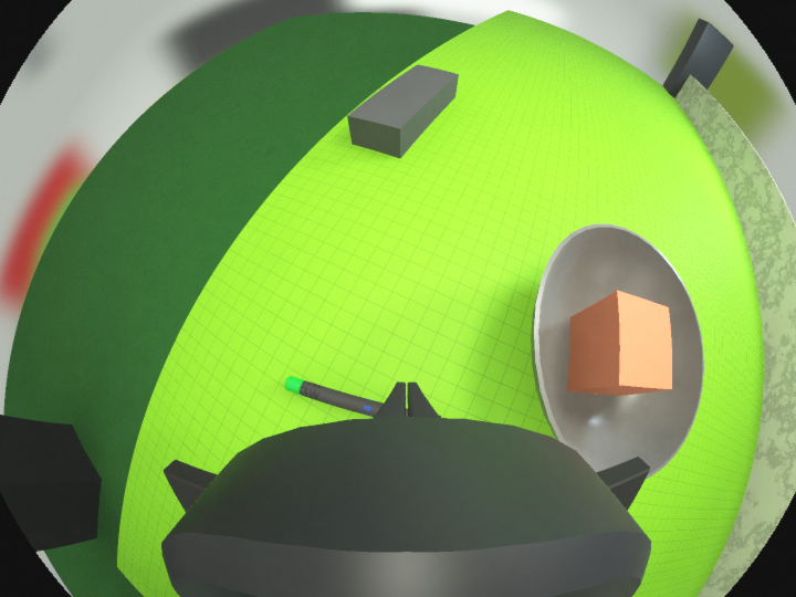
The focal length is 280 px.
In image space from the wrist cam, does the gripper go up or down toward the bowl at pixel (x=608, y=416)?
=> Down
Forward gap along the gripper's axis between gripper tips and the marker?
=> 5.5 centimeters
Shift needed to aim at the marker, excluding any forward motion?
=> 4.8 centimeters left and 3.3 centimeters down
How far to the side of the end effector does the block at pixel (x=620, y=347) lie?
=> 13.0 centimeters right
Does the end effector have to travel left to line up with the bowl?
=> No
